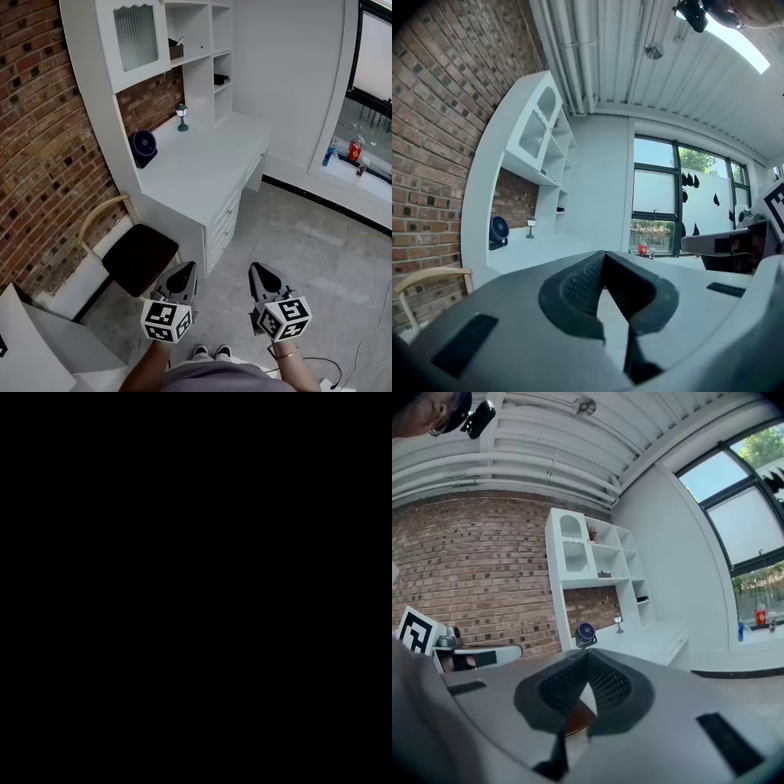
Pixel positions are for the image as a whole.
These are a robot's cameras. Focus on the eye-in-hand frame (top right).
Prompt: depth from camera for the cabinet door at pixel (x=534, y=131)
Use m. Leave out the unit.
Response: 0.63

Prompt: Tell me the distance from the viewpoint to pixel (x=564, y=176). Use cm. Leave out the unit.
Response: 143

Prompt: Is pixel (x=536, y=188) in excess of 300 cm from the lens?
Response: no

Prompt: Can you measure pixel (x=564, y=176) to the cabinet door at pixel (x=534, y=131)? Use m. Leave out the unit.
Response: 0.82

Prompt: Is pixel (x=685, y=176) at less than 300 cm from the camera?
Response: yes

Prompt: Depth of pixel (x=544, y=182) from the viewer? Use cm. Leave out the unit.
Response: 104

